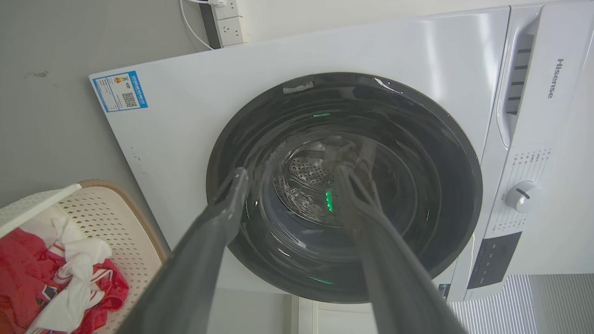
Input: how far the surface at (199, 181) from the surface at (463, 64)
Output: I get 524 mm.
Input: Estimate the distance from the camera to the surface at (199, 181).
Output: I'd say 500 mm.
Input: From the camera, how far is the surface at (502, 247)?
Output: That's 481 mm.
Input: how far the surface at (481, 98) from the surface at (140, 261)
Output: Looks like 680 mm.
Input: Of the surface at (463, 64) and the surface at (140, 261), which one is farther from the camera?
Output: Looks like the surface at (140, 261).
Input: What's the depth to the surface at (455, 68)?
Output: I'd estimate 326 mm.
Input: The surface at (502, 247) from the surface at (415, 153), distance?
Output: I get 354 mm.
